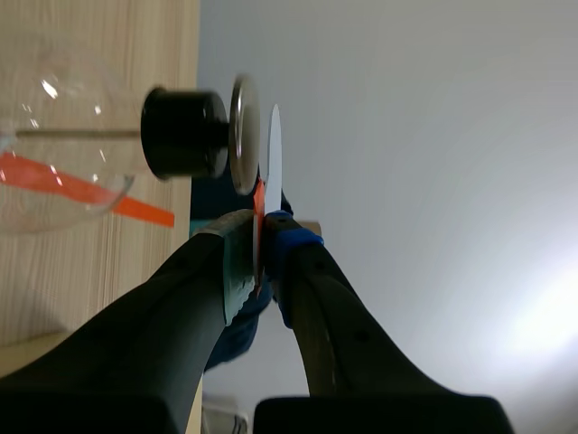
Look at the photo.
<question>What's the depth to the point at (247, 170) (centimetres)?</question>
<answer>14.5 cm.</answer>
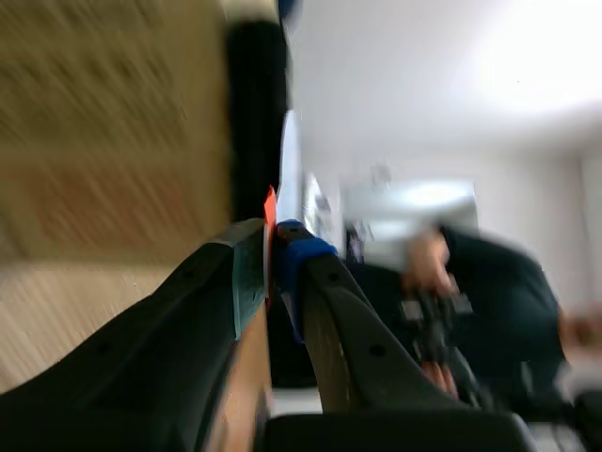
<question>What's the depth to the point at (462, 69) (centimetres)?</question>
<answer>158.0 cm.</answer>
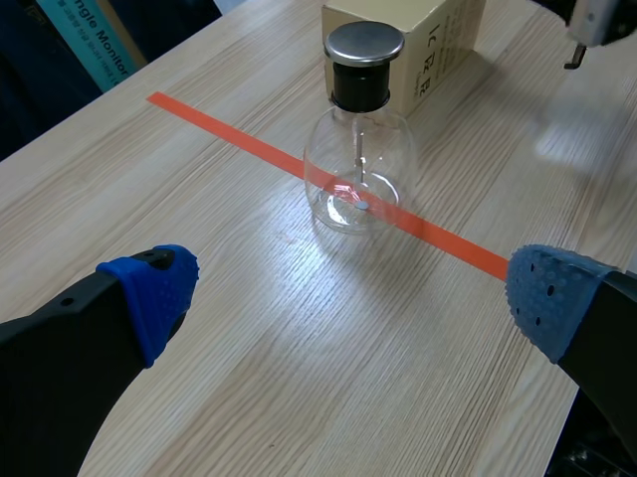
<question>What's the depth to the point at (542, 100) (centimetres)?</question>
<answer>42.1 cm.</answer>
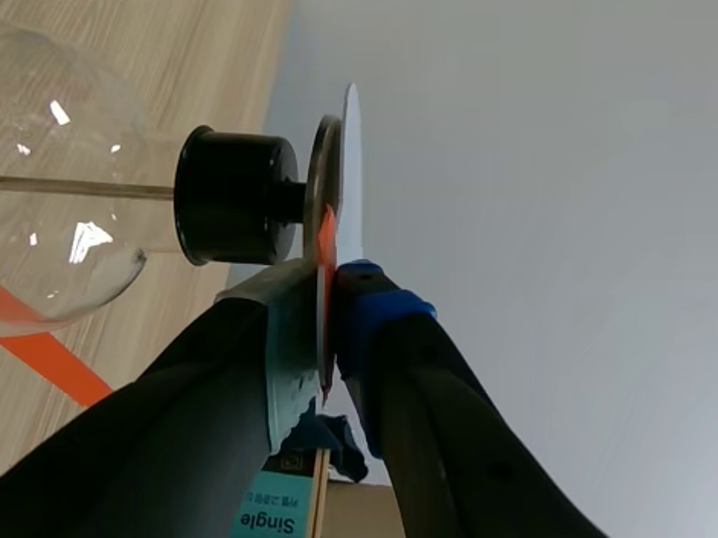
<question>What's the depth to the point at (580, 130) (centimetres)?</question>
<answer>84.0 cm.</answer>
